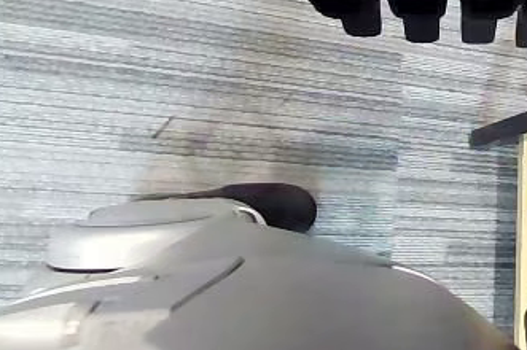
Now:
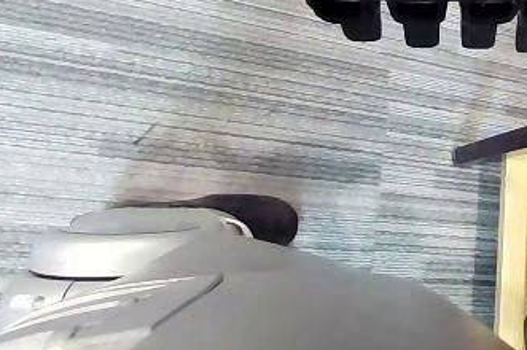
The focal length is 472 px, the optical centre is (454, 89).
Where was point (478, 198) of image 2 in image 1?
[497, 180]
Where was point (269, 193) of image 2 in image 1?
[287, 181]
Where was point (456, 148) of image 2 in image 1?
[472, 131]
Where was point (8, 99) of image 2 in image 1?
[30, 98]
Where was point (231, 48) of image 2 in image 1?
[243, 38]
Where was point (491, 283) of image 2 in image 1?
[511, 266]
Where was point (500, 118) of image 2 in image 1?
[518, 98]
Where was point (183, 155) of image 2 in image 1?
[201, 146]
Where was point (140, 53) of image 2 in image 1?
[154, 47]
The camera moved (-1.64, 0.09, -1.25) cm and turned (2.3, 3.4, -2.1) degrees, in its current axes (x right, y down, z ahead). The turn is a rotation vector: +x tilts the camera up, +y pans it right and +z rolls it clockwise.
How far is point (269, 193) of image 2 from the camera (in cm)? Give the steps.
In image 1: (287, 181)
Lens distortion: small
Without the rotation = (287, 181) rotated by (-2.3, -3.4, 2.1) degrees = (249, 196)
Shift in x = 249 − 269 = -20 px
Pixels from centre = 249 − 454 = -205 px
Depth = (focal length × move right − pixels from centre × move ahead) ÷ shift = (472 × (-1.64) − (-205) × (-1.25)) ÷ (-20) = (-774.08 − 256.25) ÷ (-20) = -1030.33 ÷ (-20) = 51.5 cm
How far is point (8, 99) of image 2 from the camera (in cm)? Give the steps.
In image 1: (30, 98)
Lens distortion: small
Without the rotation = (30, 98) rotated by (-2.3, -3.4, 2.1) degrees = (-24, 101)
Shift in x = -24 − 8 = -32 px
Pixels from centre = -24 − 454 = -478 px
Depth = (focal length × move right − pixels from centre × move ahead) ÷ shift = (472 × (-1.64) − (-478) × (-1.25)) ÷ (-32) = (-774.08 − 597.5) ÷ (-32) = -1371.58 ÷ (-32) = 42.9 cm
